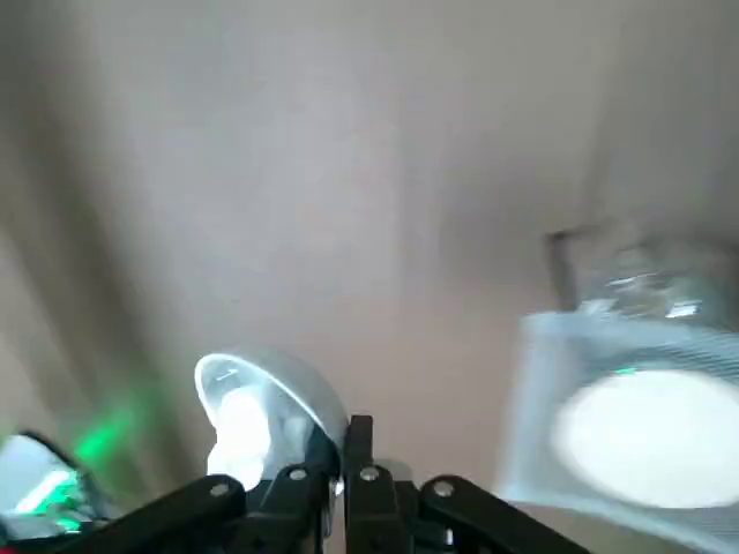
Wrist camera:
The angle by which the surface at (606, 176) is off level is 0 degrees.
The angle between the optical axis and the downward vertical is 36 degrees.
